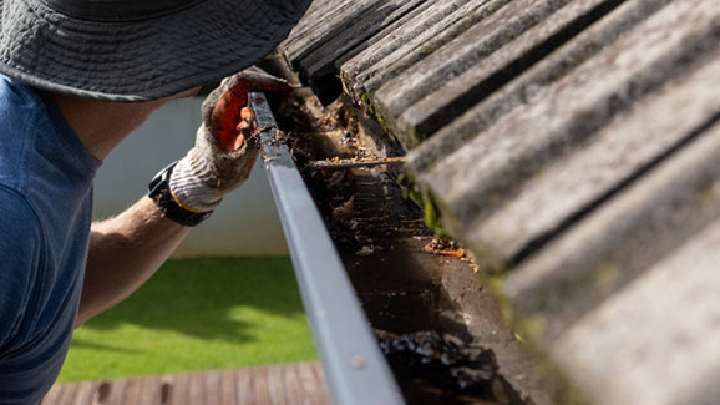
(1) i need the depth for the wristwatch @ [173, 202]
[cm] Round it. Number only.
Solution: 153
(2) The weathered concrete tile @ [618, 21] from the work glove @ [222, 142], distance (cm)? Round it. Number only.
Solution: 68
